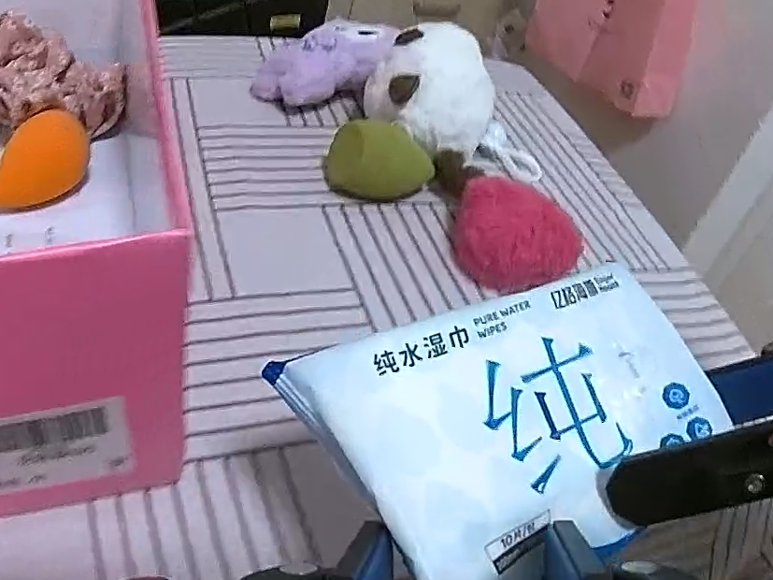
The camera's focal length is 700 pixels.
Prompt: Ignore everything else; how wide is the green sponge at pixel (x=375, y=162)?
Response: About 56 millimetres, judging by the image.

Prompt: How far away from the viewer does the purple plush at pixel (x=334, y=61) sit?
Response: Looks like 377 millimetres.

